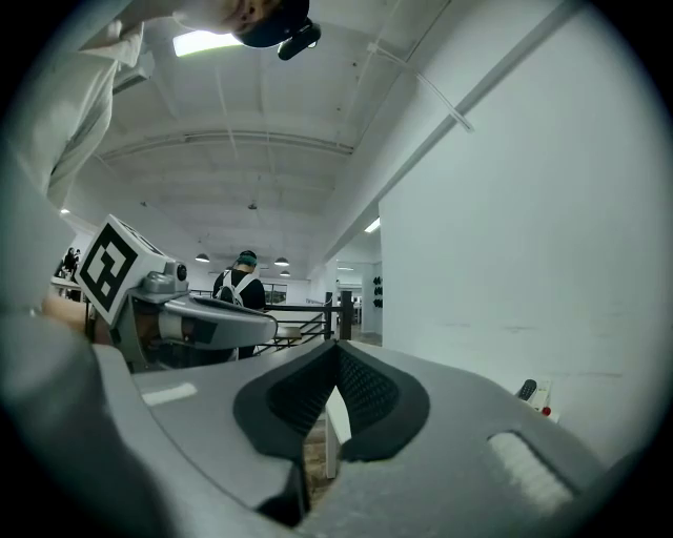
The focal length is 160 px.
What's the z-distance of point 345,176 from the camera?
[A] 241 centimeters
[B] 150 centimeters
A
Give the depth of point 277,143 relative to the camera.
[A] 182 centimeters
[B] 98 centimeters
A
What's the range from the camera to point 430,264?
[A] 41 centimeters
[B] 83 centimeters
B
